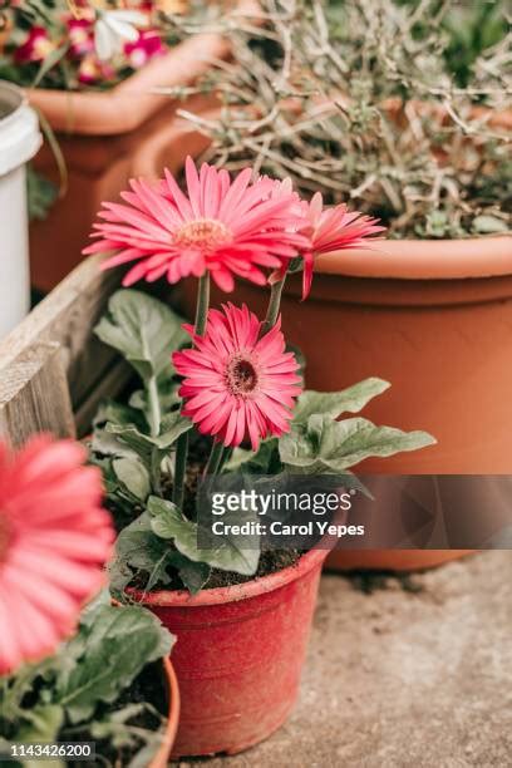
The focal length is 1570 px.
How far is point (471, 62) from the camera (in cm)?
107.6
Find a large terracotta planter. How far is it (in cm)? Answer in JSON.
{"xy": [399, 344], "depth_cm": 99.3}
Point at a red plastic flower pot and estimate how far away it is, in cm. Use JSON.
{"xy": [240, 655], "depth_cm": 91.0}
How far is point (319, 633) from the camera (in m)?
1.057
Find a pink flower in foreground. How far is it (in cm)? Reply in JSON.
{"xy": [200, 229], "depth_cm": 76.8}
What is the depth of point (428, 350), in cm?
99.6
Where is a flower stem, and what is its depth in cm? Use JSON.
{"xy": [185, 436], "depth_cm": 85.9}
